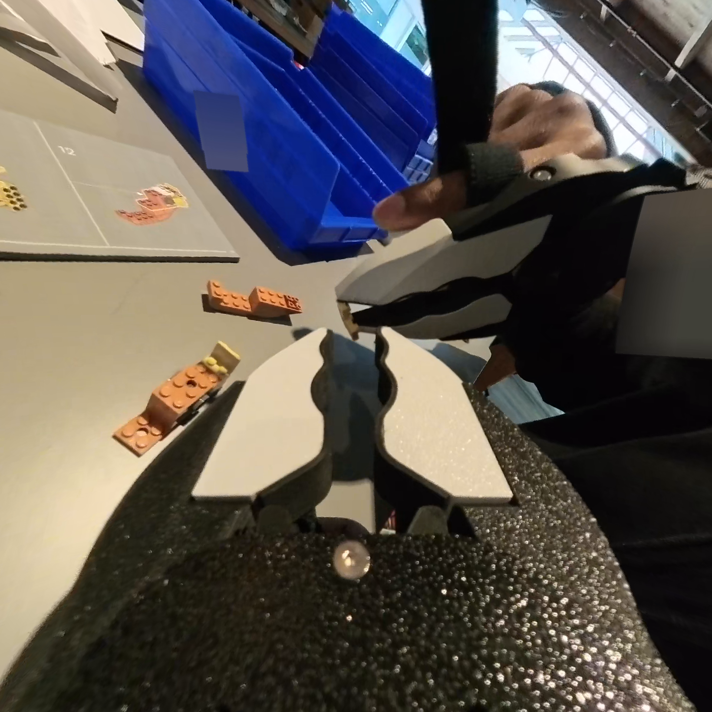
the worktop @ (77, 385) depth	14.5cm
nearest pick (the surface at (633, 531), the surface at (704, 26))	the surface at (633, 531)
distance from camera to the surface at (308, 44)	192.0cm
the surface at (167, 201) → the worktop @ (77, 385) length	17.6cm
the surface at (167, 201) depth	24.7cm
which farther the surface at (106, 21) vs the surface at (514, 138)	the surface at (106, 21)
